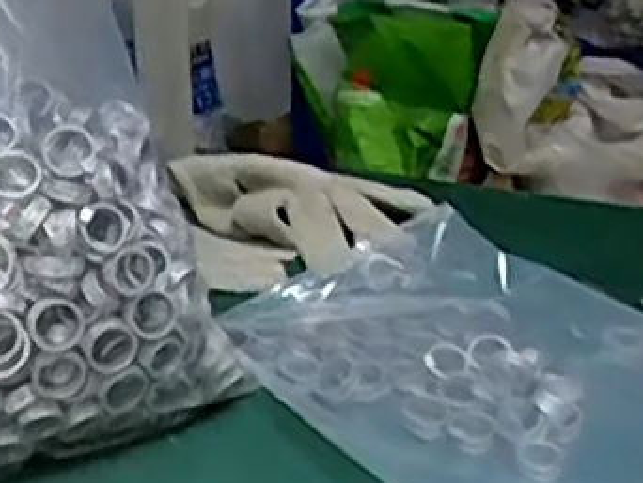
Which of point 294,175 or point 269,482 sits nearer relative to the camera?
point 269,482

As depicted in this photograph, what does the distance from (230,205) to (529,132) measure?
92.6 cm

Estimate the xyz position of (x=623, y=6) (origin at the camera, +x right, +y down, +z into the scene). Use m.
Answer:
(0.552, -0.430, 1.989)

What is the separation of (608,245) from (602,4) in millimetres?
1345

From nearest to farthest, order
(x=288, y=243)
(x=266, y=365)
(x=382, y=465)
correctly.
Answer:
(x=382, y=465), (x=266, y=365), (x=288, y=243)

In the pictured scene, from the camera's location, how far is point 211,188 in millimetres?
802

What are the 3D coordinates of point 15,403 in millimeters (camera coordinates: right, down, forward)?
(-146, 77, 534)

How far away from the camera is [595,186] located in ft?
5.426

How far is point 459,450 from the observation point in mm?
577

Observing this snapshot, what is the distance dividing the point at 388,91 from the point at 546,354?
1.295 m

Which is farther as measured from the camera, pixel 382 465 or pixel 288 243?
pixel 288 243

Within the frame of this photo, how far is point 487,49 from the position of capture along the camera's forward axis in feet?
5.734

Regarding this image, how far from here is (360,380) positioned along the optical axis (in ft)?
2.075

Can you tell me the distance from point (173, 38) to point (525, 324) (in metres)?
0.350

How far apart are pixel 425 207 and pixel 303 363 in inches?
8.14

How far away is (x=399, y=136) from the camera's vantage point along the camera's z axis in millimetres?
1838

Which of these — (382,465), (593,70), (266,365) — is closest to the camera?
(382,465)

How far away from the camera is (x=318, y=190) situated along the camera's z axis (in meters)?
0.795

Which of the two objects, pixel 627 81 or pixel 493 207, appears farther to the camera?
pixel 627 81

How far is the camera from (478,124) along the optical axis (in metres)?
1.744

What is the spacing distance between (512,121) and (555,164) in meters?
0.092

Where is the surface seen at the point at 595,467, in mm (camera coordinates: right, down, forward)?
(136, 112, 554)

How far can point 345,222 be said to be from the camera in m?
0.792
